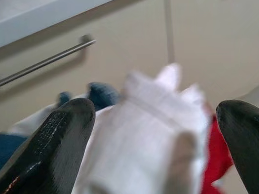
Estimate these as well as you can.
- Between the surface at [237, 155] and the white cloth at pixel [147, 127], which is nearer the lens?
- the surface at [237, 155]
- what depth is the surface at [159, 6] at
- 0.405 metres
- Of the two, the surface at [234, 115] and the surface at [63, 17], which one is farther back?
- the surface at [63, 17]
- In terms of distance from the camera, does the surface at [80, 156] exceed the surface at [147, 89]? Reply YES or NO.
- NO
- What is the distance between the white cloth at pixel [147, 127] and the surface at [159, 6], measured point to point?
- 0.350 metres
- So how far away from us is the surface at [75, 109] in this picture?
- 0.082 metres
